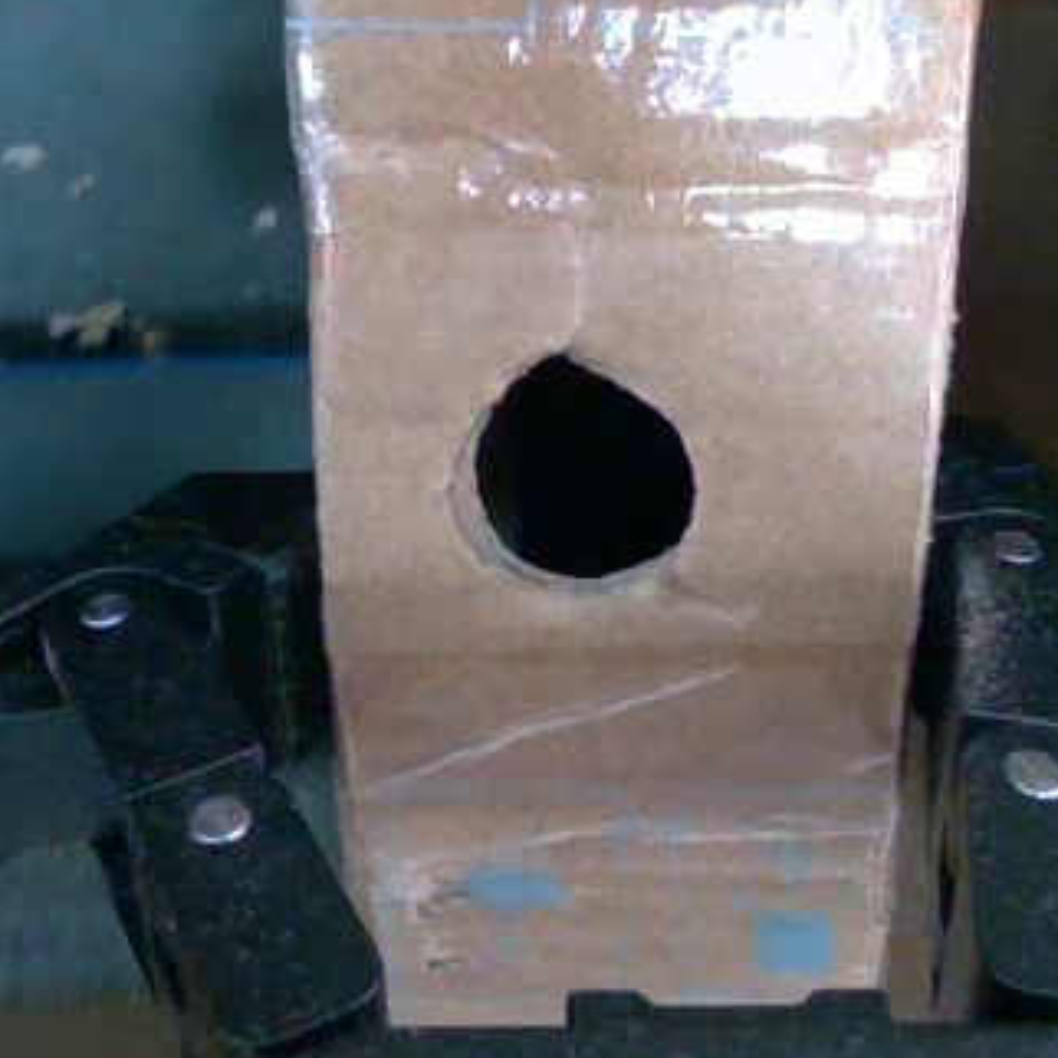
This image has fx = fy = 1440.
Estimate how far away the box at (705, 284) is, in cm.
10.8
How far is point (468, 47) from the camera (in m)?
0.10
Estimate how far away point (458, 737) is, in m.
0.12
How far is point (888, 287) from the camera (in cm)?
10.8
